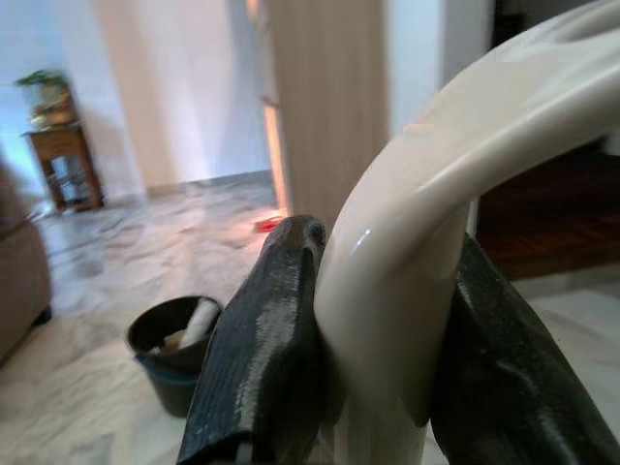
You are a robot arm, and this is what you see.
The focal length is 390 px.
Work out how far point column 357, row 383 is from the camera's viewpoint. Approximately 0.060 meters
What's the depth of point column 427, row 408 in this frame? Approximately 0.065 meters
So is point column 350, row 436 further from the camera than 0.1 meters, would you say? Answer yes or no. No
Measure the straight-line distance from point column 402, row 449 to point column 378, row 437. Approximately 0.007 meters
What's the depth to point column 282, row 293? Approximately 0.060 meters
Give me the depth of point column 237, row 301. Approximately 0.062 meters
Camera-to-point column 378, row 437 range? Approximately 0.067 meters
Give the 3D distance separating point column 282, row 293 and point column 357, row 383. Approximately 0.018 meters
